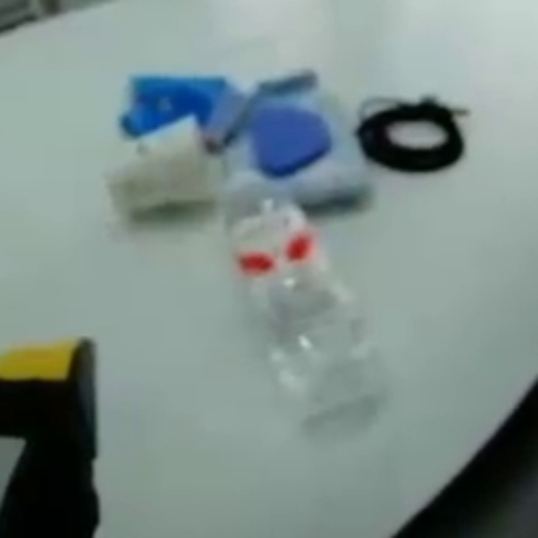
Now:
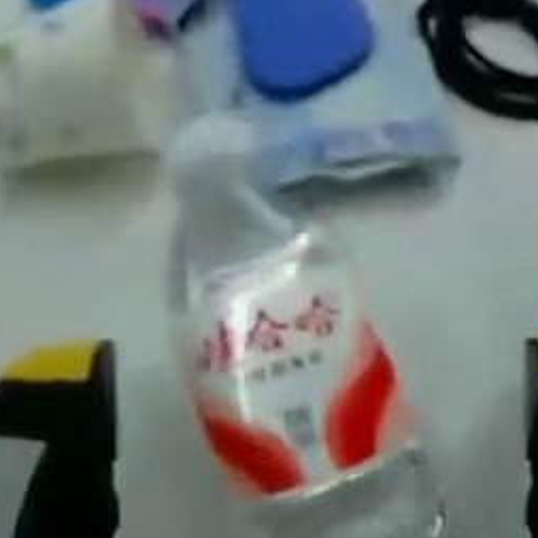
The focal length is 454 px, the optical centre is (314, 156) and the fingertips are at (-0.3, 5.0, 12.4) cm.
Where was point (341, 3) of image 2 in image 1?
[313, 124]
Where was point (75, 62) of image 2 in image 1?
[181, 153]
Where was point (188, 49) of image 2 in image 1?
[229, 155]
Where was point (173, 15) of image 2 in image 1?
[219, 138]
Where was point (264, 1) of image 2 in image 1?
[268, 127]
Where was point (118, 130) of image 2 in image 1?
[197, 189]
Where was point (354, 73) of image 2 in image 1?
[317, 158]
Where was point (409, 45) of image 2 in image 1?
[350, 142]
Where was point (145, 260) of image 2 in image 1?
[211, 253]
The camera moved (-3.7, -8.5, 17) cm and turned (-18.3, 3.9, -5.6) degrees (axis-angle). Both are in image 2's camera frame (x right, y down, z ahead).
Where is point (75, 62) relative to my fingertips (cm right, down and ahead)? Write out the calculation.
Same point in image 1: (181, 153)
Lens distortion: too large to triangulate
Estimated depth: about 13.4 cm
Right of the camera: about -8.0 cm
Down from the camera: about -3.1 cm
Offset = (right, down, depth) - fingertips = (-8.0, -3.1, 13.4) - (-0.3, 5.0, 12.4) = (-7.7, -8.1, 1.0) cm
Would closing now pinch that exact spot? no
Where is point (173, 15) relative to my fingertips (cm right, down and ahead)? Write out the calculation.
Same point in image 1: (219, 138)
Lens distortion: too large to triangulate
Estimated depth: about 22.2 cm
Right of the camera: about -7.4 cm
Down from the camera: about -7.3 cm
Offset = (right, down, depth) - fingertips = (-7.4, -7.3, 22.2) - (-0.3, 5.0, 12.4) = (-7.1, -12.3, 9.8) cm
Would closing now pinch that exact spot? no
